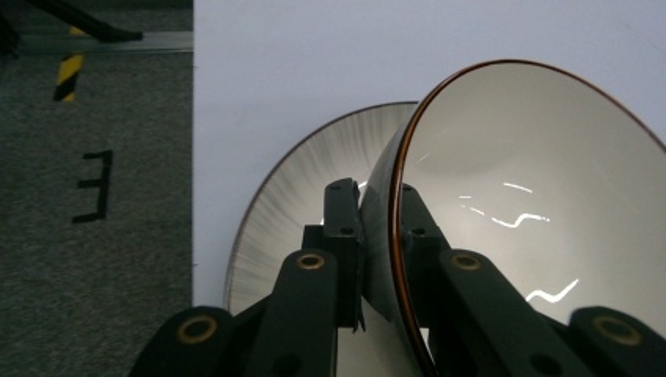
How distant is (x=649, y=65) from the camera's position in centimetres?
26.6

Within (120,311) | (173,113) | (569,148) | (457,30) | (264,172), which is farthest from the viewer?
(173,113)

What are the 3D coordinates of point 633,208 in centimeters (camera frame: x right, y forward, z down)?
(9.1, 10.2, 0.6)

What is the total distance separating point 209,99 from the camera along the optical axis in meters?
0.199

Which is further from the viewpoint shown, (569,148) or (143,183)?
(143,183)

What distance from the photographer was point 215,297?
0.476 ft

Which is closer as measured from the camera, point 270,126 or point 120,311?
point 270,126

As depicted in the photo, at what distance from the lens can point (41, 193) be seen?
771 mm

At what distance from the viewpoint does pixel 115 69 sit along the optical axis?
0.975m

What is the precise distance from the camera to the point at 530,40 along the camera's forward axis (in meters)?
0.265

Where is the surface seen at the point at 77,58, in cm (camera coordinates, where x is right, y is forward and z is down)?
(-74.0, 97.9, -37.6)

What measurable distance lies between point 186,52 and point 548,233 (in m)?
1.144

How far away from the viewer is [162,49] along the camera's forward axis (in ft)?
3.393

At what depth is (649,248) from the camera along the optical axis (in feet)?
0.329

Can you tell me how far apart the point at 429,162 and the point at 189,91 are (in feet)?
3.239

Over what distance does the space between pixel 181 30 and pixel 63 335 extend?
2.913 ft

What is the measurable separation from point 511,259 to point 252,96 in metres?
0.161
